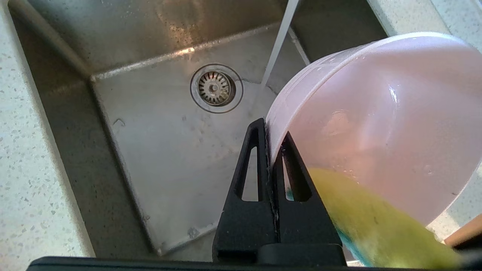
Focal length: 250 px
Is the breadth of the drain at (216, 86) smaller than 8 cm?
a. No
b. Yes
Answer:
a. No
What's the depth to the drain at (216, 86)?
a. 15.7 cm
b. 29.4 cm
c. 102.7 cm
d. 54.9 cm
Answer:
d. 54.9 cm
